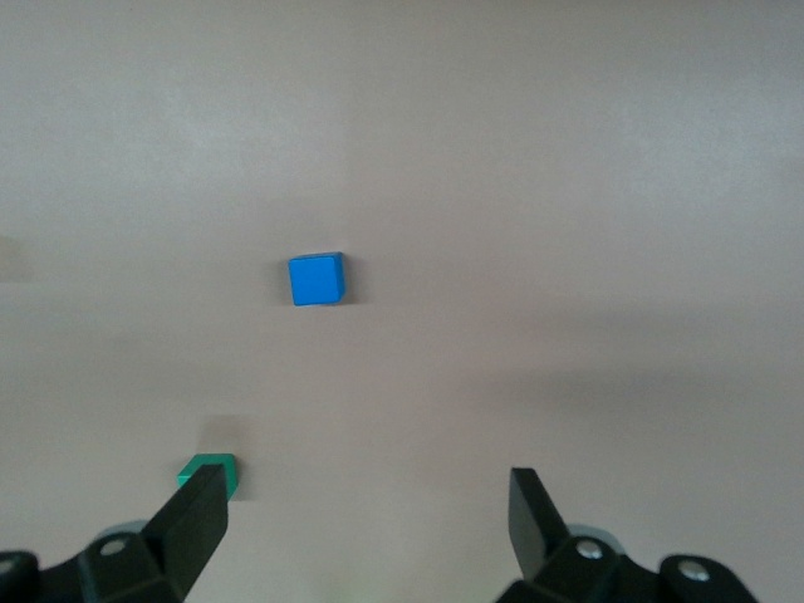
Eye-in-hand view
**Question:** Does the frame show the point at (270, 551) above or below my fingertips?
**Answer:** below

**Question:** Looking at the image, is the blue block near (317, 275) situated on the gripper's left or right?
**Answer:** left

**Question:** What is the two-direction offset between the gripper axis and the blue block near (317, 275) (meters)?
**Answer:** left 0.078, then up 0.048

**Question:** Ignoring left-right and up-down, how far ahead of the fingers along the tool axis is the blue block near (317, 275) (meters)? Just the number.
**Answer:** 0.354

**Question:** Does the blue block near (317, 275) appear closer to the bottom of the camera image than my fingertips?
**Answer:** no

